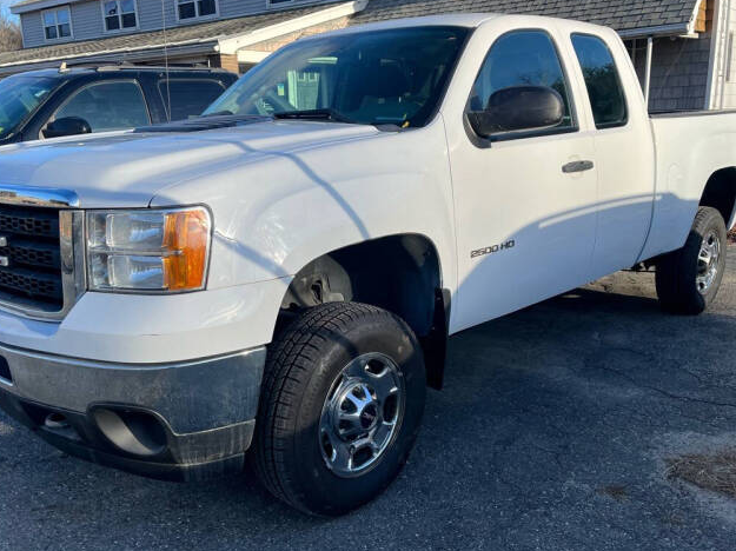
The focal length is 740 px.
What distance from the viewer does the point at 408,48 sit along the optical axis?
3880 mm

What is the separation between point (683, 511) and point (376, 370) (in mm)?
1398

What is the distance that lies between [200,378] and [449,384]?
7.78 feet

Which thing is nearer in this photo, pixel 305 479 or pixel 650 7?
pixel 305 479

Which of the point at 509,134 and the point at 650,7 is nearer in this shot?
the point at 509,134

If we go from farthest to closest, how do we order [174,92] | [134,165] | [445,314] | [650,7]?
[650,7] > [174,92] > [445,314] > [134,165]

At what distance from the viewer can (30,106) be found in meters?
6.33

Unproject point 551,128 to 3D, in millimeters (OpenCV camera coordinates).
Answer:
(989, -788, 4038)

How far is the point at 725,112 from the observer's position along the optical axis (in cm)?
562

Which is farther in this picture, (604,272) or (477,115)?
(604,272)

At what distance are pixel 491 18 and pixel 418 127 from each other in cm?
100

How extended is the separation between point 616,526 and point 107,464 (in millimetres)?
1991

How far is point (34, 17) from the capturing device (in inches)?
1088

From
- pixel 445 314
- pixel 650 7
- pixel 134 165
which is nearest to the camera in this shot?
pixel 134 165

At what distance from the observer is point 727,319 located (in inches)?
229

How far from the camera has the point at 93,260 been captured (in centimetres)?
249

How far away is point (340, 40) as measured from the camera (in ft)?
13.9

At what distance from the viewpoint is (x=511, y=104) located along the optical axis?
11.2 feet

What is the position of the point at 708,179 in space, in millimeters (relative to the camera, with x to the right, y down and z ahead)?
(2608, -733, 5752)

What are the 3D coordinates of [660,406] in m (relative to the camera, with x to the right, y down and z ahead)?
(1.64, 0.74, 4.16)

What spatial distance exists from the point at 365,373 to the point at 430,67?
5.23ft

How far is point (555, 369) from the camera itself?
4803 mm

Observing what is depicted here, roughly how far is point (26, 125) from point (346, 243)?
4.44m
